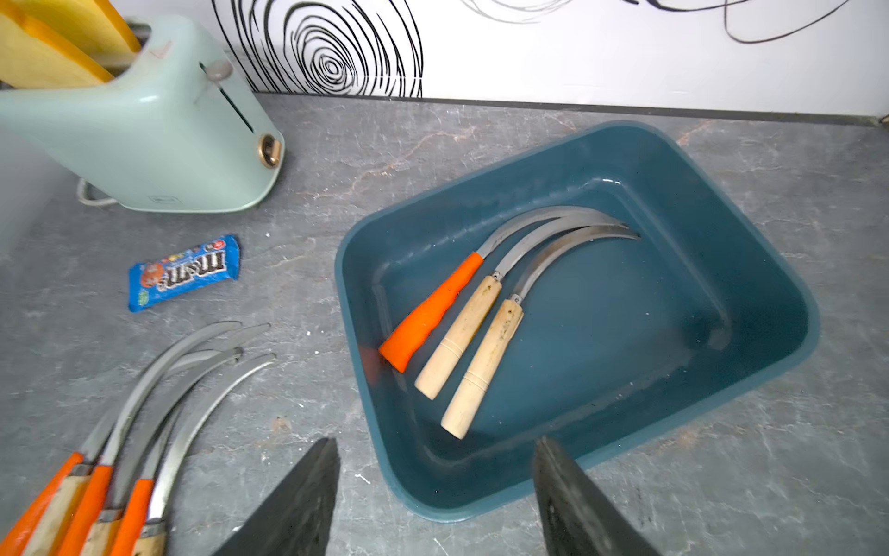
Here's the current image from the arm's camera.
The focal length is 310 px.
What is the distance between the camera and the storage box at (625, 346) (cm)?
About 29.9cm.
is the storage box at (625, 346) left of the jaws
Yes or no?
No.
